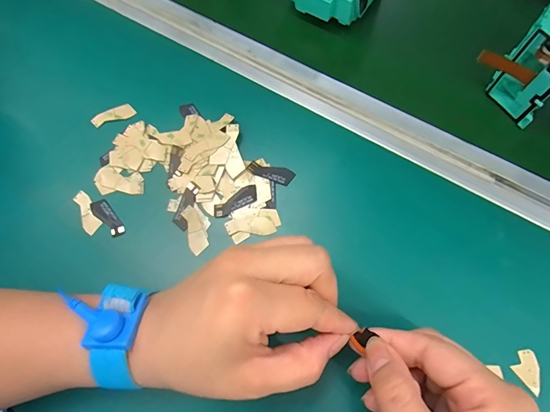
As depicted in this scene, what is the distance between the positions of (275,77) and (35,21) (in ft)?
0.983

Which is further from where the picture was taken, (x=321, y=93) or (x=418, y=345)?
(x=321, y=93)

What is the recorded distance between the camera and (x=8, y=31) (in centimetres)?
39.0

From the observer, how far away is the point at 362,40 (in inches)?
13.50

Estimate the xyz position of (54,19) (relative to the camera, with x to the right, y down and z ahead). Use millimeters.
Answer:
(-256, -216, 422)

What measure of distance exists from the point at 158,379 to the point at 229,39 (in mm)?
280

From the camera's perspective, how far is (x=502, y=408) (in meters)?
0.157

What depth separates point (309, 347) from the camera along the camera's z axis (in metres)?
0.193

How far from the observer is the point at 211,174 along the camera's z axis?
286 millimetres

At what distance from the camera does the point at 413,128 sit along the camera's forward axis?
0.961ft

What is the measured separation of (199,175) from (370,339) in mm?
172

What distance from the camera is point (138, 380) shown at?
0.193 metres

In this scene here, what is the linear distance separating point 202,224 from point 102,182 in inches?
3.55

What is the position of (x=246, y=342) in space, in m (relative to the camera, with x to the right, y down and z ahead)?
(-0.014, 0.065, 0.173)

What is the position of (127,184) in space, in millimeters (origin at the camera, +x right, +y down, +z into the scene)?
(-119, -17, 294)

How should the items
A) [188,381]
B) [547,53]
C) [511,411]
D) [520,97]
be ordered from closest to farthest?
[511,411], [188,381], [547,53], [520,97]

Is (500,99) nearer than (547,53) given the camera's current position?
No

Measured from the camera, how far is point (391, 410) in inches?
6.60

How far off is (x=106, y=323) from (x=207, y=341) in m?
0.059

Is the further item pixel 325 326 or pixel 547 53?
pixel 547 53

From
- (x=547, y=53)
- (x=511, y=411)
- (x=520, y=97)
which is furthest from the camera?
(x=520, y=97)

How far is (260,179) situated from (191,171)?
5.5 cm

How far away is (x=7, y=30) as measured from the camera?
39.0 centimetres
